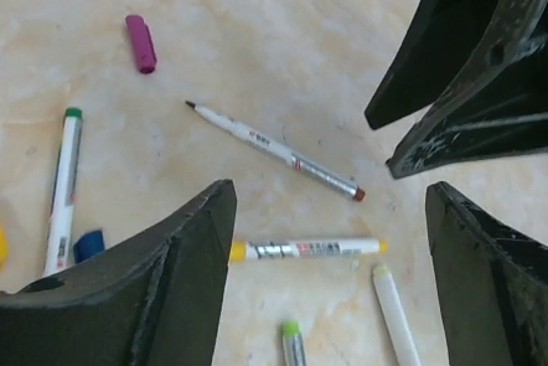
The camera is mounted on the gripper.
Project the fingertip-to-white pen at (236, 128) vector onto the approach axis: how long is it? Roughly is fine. 12 cm
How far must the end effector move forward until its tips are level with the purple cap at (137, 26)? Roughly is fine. 18 cm
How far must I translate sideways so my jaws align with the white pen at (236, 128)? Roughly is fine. 6 cm left
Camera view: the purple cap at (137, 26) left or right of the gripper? left
